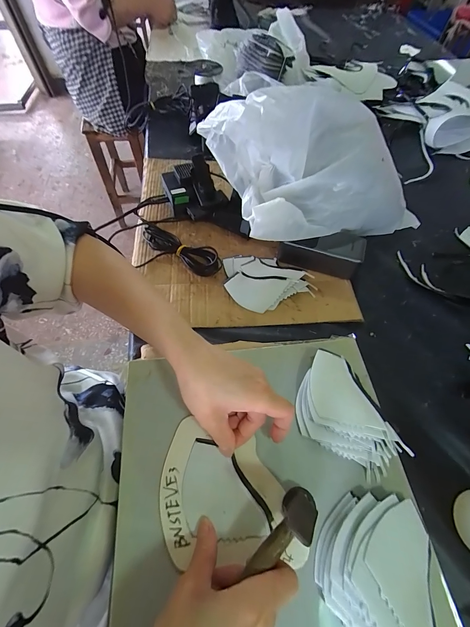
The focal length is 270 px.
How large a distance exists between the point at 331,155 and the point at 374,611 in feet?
1.741

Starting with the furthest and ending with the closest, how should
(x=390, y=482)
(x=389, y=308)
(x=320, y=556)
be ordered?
(x=389, y=308) → (x=390, y=482) → (x=320, y=556)

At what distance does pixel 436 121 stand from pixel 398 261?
0.463 meters

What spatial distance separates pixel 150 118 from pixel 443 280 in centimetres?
75.1

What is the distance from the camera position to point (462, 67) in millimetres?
981

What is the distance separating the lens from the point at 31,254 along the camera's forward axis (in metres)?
0.249

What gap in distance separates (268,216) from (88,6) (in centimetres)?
95.1

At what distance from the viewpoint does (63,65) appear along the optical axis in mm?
928

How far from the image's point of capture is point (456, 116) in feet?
2.125

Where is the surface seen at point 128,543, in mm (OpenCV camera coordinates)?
(-96, 207, 246)

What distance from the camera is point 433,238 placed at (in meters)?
0.524

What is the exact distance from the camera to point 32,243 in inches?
9.71

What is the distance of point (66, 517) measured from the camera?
0.248 metres

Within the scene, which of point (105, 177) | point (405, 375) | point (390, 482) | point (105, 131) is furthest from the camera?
point (105, 177)

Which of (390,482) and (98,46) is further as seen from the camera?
(98,46)

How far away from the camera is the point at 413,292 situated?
0.459 m

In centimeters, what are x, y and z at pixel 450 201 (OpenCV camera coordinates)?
(45.9, -23.9, 58.0)

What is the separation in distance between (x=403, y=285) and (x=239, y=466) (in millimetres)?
398

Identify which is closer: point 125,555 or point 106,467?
point 125,555

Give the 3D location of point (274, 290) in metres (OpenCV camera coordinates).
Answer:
(0.061, -0.036, 0.427)

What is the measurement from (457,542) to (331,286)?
13.50 inches

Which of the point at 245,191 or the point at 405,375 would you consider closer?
the point at 405,375

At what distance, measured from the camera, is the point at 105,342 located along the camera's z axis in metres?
1.138
